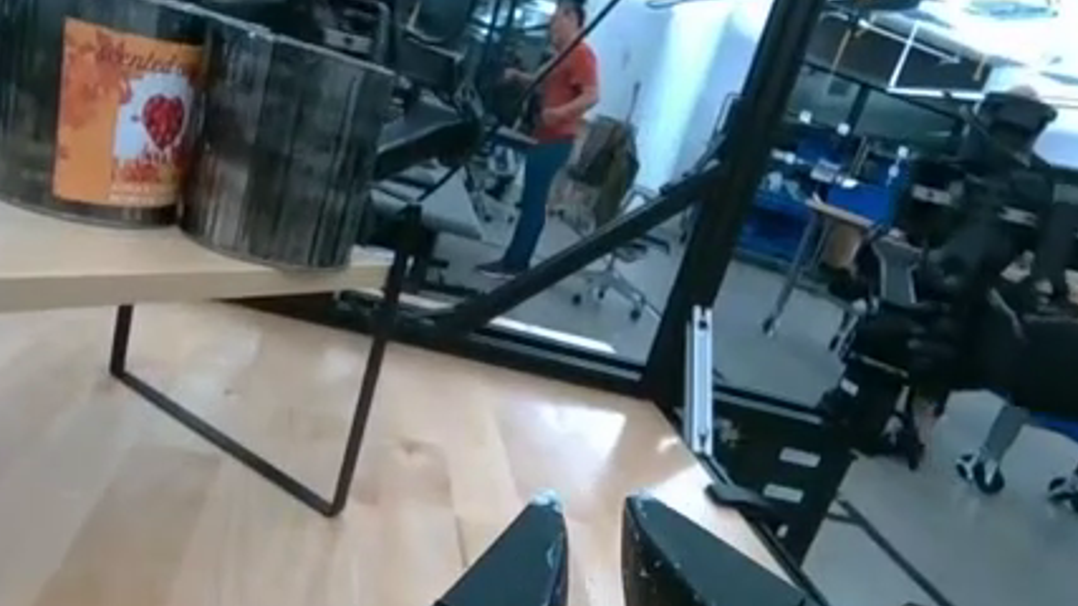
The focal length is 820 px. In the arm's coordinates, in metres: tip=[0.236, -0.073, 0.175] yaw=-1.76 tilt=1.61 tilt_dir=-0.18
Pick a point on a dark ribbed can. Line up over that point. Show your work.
Dark ribbed can: pixel (97, 44)
Going straight down, the gripper lands: below the image
Gap right in the image ≈ -0.179 m
Gap up in the image ≈ 0.223 m
Image right, in the arm's axes = (cos(yaw), sin(yaw)) = (cos(-1.76), sin(-1.76)) = (-0.188, -0.982)
Image up, in the arm's axes = (-sin(yaw), cos(yaw)) = (0.982, -0.188)
Move = gap right × image right + gap up × image up = -0.179 × (-0.188, -0.982) + 0.223 × (0.982, -0.188) = (0.253, 0.134) m
Target = tip + move = (0.236, -0.073) + (0.253, 0.134) = (0.489, 0.061) m
Distance to move = √(0.253² + 0.134²) = 0.286 m
Lined up before the move (within 0.02 m)? 0.286 ≥ 0.02, so no
